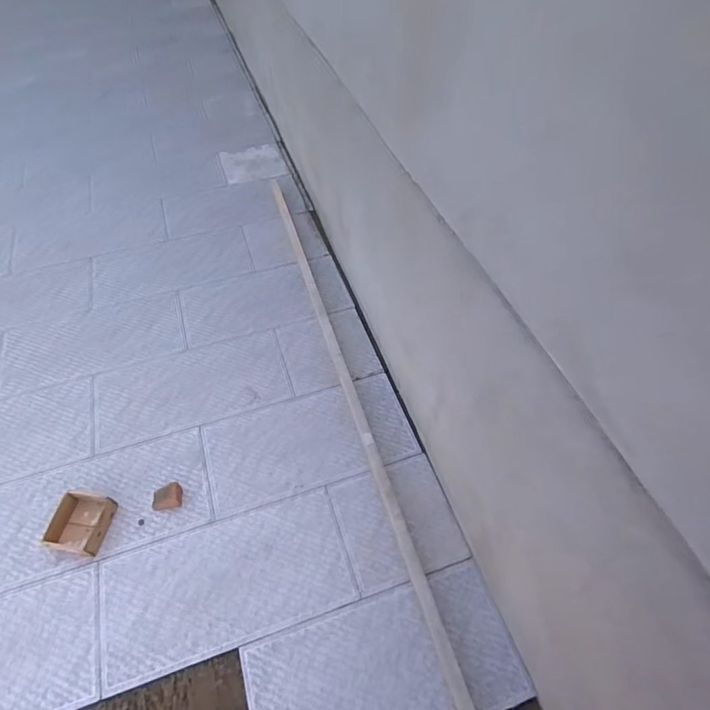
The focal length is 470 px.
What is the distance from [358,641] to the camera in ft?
3.58

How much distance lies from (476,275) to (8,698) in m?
1.31

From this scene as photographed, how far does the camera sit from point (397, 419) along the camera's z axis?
145.0 cm

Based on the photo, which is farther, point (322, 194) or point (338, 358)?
point (322, 194)

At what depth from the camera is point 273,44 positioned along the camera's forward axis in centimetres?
206.2

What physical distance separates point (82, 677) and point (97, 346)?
965mm

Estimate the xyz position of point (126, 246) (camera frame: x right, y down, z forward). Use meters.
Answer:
(-0.917, -0.437, 1.902)

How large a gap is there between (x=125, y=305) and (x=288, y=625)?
121.5 cm

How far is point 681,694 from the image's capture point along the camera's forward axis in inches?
22.40

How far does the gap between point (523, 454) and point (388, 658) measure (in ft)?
2.02

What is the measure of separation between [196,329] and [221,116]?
1473 millimetres

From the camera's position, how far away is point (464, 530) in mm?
1227

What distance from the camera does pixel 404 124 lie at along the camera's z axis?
0.89 m

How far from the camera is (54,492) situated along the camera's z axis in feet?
4.29

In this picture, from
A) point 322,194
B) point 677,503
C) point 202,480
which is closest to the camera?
point 677,503

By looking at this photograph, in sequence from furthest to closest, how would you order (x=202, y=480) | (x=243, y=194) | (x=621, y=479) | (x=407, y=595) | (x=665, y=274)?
(x=243, y=194), (x=202, y=480), (x=407, y=595), (x=621, y=479), (x=665, y=274)

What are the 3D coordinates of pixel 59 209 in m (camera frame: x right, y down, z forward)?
(-1.252, -0.615, 2.005)

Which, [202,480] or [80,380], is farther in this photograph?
[80,380]

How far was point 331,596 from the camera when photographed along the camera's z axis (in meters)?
1.15

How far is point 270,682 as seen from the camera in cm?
104.0

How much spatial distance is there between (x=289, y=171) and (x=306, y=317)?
926mm

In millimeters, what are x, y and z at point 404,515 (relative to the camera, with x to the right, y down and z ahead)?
(132, 427, 1262)
